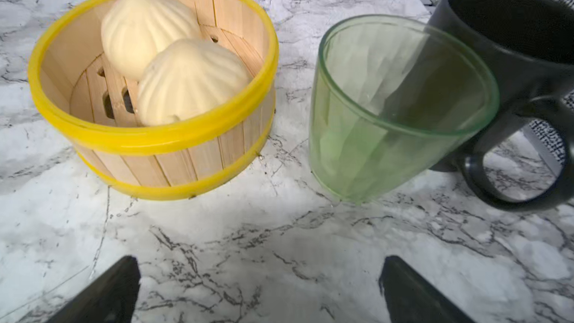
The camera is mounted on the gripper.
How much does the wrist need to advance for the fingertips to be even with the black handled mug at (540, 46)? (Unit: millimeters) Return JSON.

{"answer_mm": 109}

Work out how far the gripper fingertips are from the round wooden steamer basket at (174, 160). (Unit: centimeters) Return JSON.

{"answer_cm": 8.0}

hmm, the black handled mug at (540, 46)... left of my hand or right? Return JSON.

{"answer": "right"}

